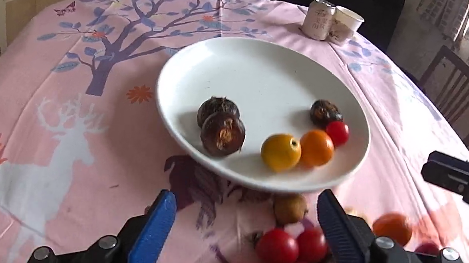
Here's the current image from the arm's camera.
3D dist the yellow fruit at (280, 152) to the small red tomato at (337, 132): 93mm
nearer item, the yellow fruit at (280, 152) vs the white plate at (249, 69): the yellow fruit
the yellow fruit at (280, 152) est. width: 36mm
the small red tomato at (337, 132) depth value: 267mm
